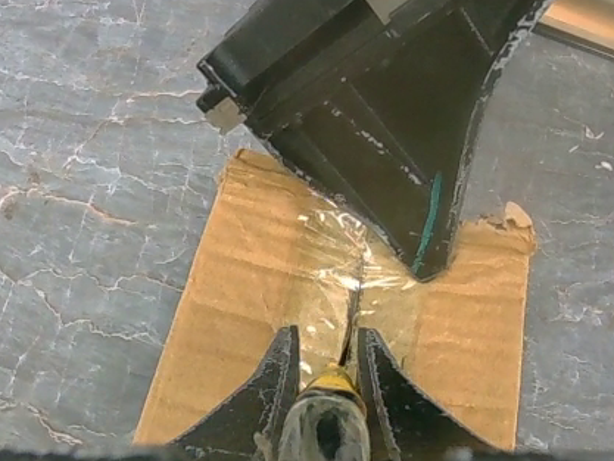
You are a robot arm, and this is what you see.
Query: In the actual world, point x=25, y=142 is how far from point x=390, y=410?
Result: 35.0 centimetres
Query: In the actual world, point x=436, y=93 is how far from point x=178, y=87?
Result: 27.4 centimetres
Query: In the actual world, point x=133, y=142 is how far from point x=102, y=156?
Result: 2.1 centimetres
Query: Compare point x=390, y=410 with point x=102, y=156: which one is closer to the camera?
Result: Point x=390, y=410
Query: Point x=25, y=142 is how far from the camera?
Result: 37.2 centimetres
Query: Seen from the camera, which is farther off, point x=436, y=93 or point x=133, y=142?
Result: Point x=133, y=142
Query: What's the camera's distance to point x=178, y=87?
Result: 39.0 centimetres
